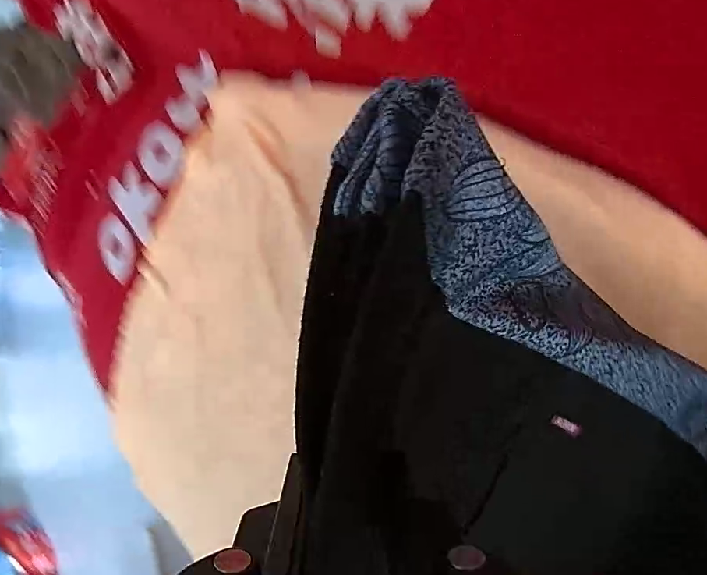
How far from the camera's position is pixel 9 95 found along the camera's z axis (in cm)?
90.7

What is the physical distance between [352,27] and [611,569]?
1.034ft

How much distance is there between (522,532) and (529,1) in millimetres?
218

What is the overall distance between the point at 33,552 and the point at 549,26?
2953mm

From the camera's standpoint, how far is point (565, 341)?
0.539 feet

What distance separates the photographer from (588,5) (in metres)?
0.141

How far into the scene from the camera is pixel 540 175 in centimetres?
26.1

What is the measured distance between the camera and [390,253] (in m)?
0.118

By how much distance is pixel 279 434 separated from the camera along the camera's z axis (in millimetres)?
331

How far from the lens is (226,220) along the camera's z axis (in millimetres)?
408

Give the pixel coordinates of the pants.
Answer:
(435,378)

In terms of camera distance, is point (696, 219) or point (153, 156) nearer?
point (696, 219)

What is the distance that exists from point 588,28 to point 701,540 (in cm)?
21.9

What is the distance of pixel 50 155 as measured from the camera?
88.3cm

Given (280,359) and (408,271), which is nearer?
(408,271)

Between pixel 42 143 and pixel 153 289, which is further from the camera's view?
pixel 42 143

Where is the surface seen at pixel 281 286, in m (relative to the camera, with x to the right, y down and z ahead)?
(-0.054, -0.001, 0.356)

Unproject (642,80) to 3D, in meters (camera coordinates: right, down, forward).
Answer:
(0.116, -0.088, 0.156)
